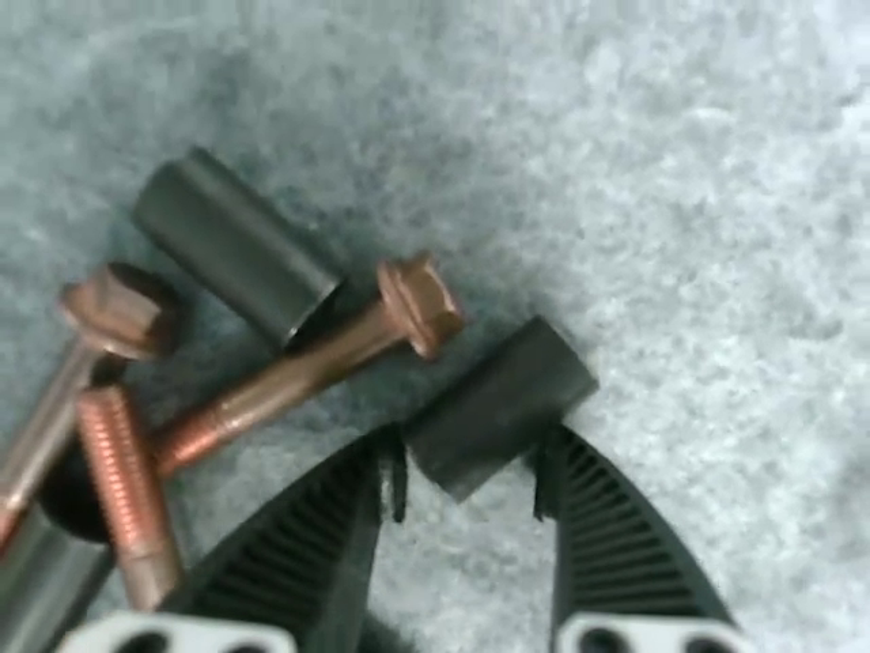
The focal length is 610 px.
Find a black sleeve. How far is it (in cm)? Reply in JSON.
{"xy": [498, 400], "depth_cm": 11.0}
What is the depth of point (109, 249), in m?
0.114
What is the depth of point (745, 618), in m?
0.126
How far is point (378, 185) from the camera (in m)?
0.115
